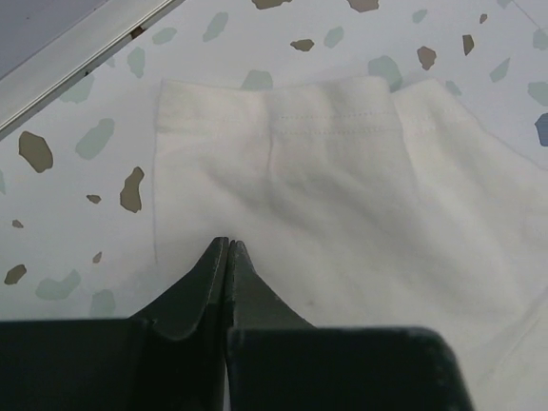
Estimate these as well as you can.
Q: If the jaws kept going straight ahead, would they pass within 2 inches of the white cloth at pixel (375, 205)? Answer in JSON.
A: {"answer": false}
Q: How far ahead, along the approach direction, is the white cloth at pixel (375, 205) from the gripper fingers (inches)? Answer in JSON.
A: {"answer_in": 0.6}
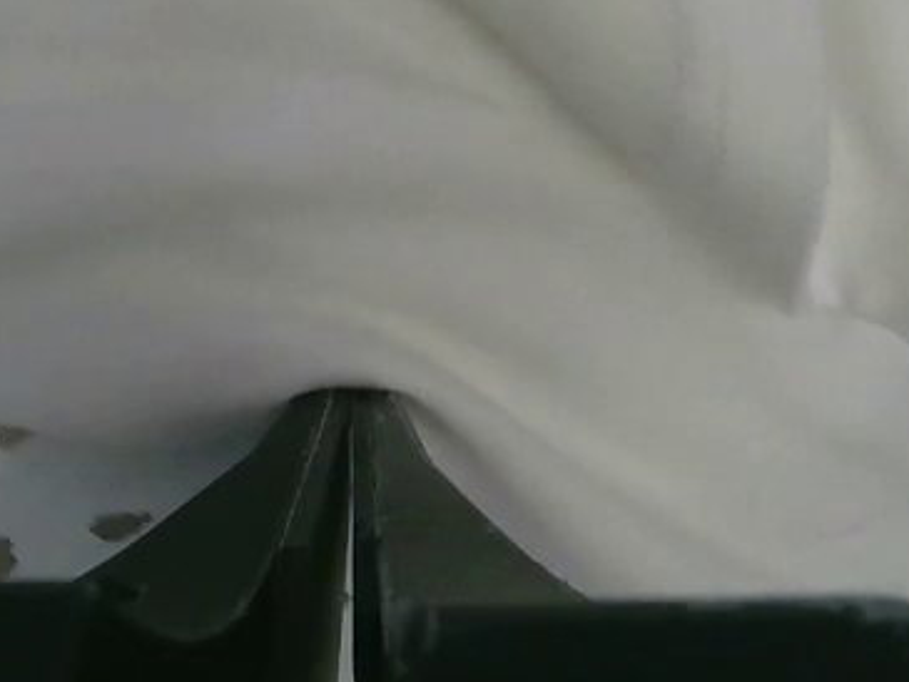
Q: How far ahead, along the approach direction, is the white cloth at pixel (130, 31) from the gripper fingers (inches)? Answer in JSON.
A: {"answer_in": 0.9}
